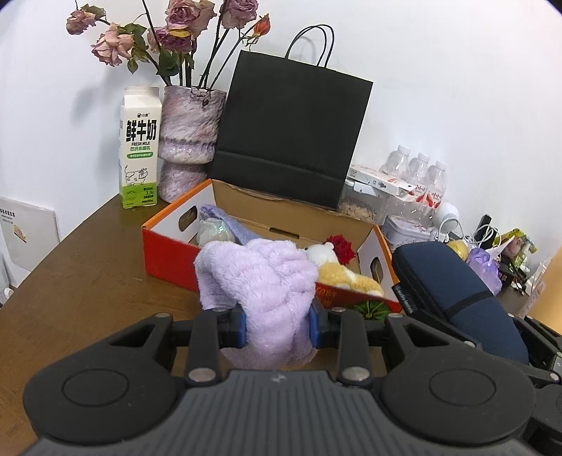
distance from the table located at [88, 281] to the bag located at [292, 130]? ~0.407 m
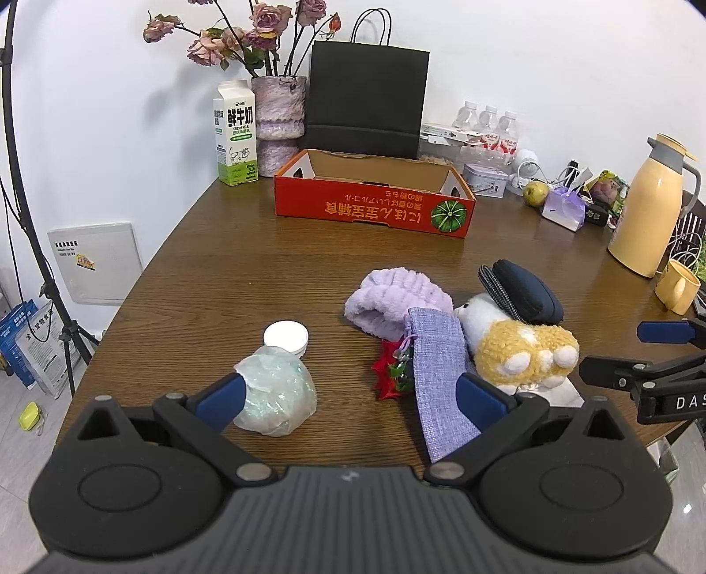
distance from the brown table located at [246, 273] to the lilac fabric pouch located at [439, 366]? ~0.259 m
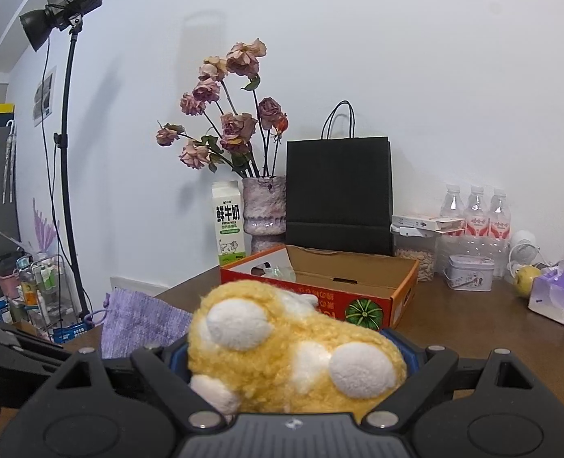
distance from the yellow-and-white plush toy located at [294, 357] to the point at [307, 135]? ~0.770 m
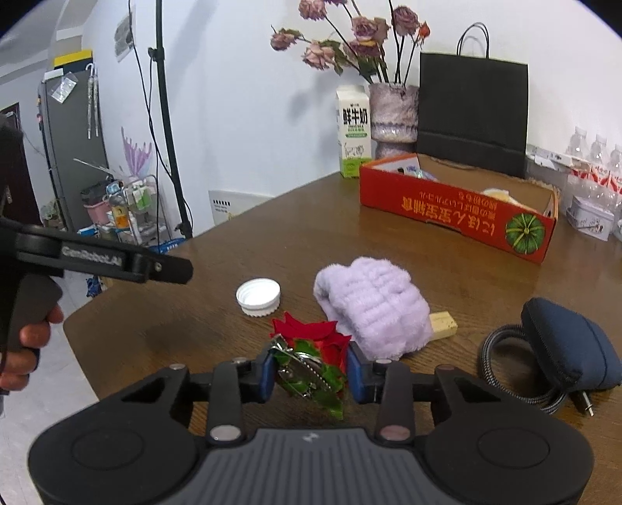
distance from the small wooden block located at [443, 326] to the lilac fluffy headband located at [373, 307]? ~0.076 m
